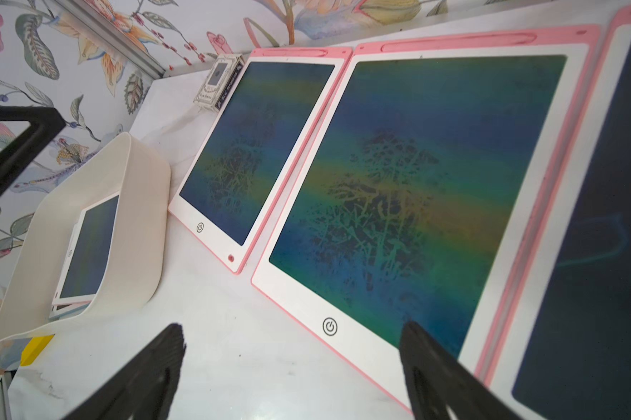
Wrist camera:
Still short of the box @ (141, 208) after the jaws advance 13 in straight ahead?
Answer:
no
L/R offset to the box from the tips? Answer in inches.
Answer:
8.3 in to the left
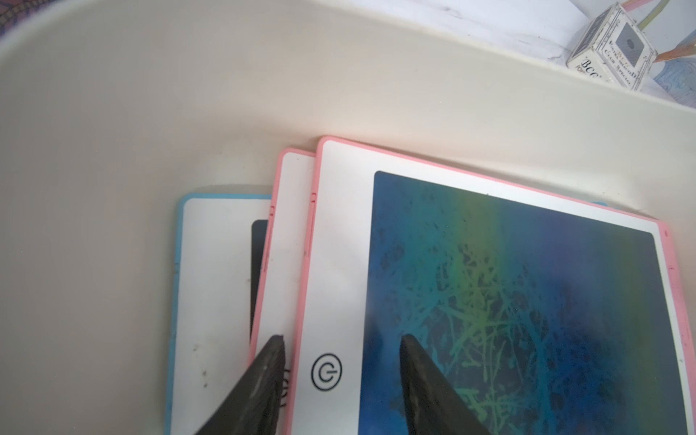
L/R offset to the blue-framed tablet @ (214, 282) from the tips? Answer in inches.
Answer:
2.1 in to the left
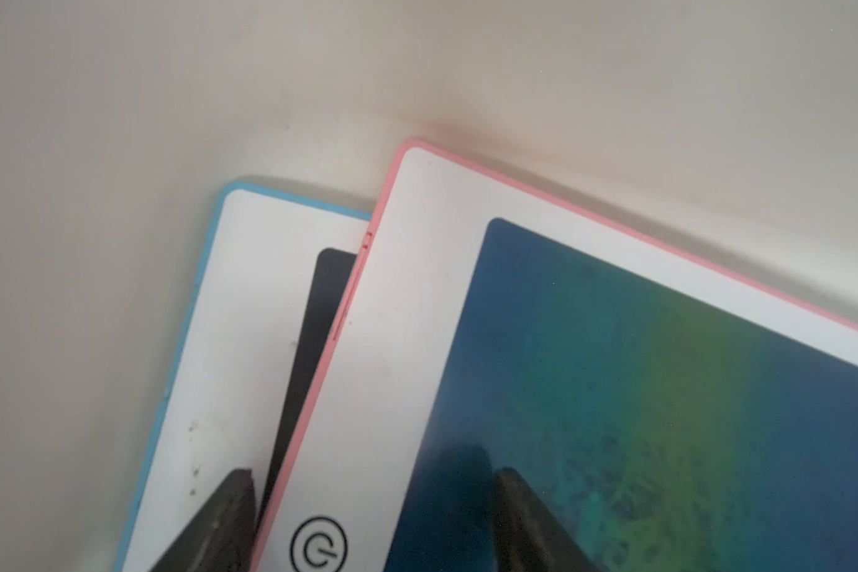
L/R offset to the pink-framed writing tablet @ (431, 347) from the tips? Answer in inches.
Answer:
0.5 in to the right
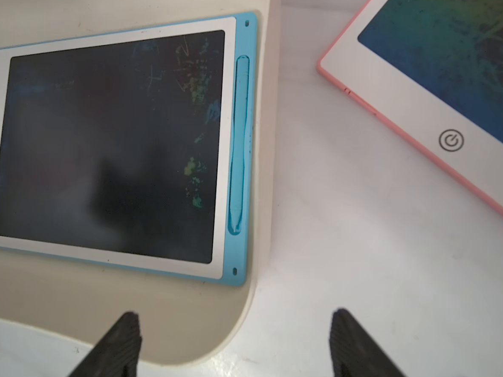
L/R offset to the tablet from the tips? Answer in inches.
Answer:
4.1 in to the left
